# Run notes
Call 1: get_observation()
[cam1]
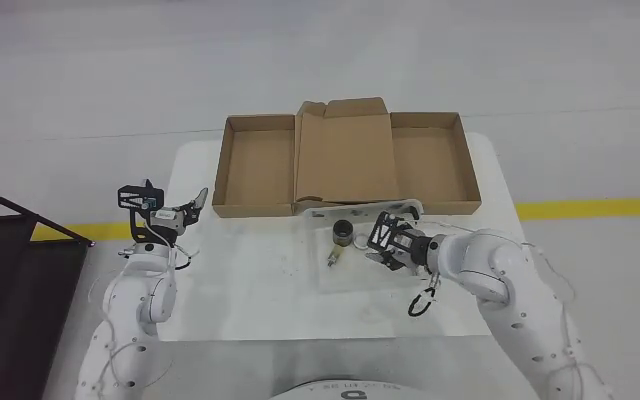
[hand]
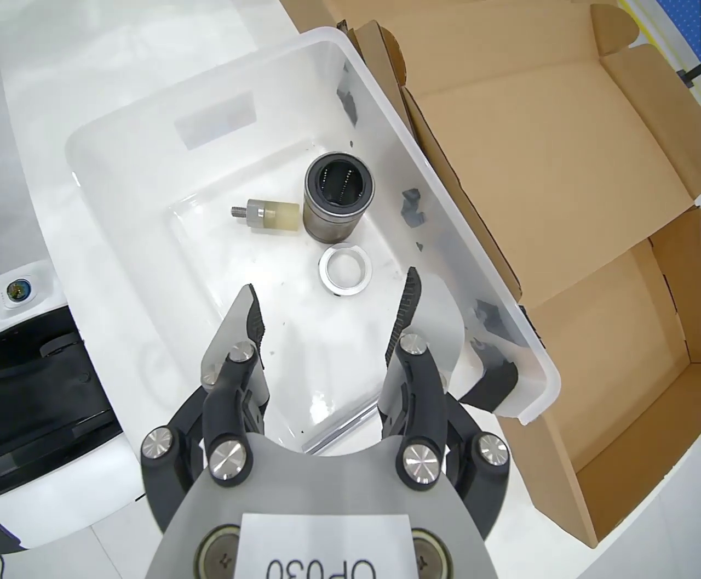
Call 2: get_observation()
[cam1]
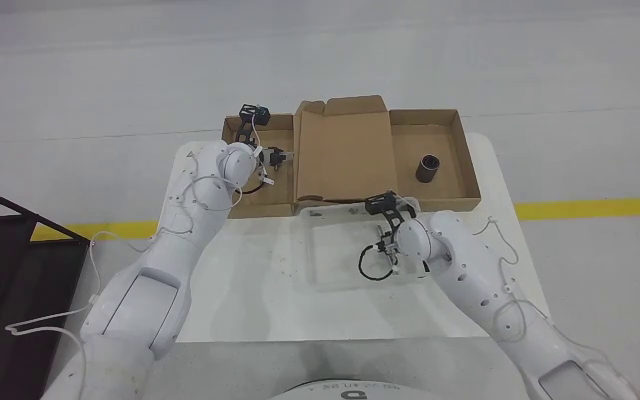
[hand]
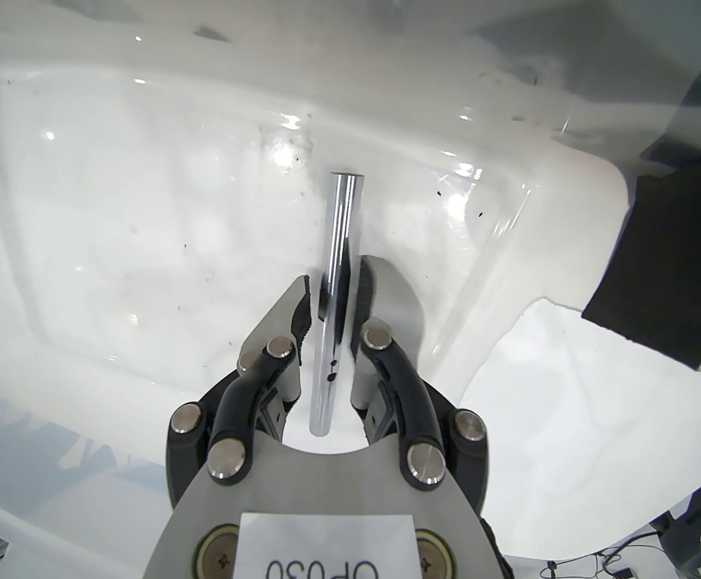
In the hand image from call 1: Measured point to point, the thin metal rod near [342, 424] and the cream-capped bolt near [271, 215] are 20 cm apart.
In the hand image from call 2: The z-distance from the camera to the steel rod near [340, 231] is 11 cm.
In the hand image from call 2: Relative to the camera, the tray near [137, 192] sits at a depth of 12 cm.
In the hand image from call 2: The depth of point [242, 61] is 9 cm.
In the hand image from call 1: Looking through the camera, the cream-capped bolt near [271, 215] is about 24 cm away.
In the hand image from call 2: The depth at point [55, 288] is 15 cm.
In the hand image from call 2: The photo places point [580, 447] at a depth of 16 cm.
